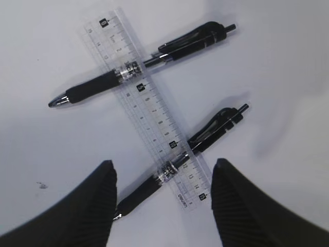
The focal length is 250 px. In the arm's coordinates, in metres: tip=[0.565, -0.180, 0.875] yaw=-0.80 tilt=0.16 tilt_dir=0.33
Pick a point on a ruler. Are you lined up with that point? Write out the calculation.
Ruler: at (149, 110)
Spot straight below the gripper: (154, 121)
Gap right in the picture ≈ -0.004 m
Gap up in the picture ≈ 0.009 m
Picture right, in the arm's axes = (cos(yaw), sin(yaw)) = (cos(-0.80), sin(-0.80)) = (0.697, -0.717)
Picture up, in the arm's axes = (-sin(yaw), cos(yaw)) = (0.717, 0.697)
Move = gap right · picture right + gap up · picture up = -0.004 · (0.697, -0.717) + 0.009 · (0.717, 0.697) = (0.004, 0.009) m
Target = tip + move = (0.565, -0.180) + (0.004, 0.009) = (0.569, -0.171) m
Distance to move = √(0.004² + 0.009²) = 0.010 m
Lined up (within 0.02 m)? 0.010 < 0.02, so yes
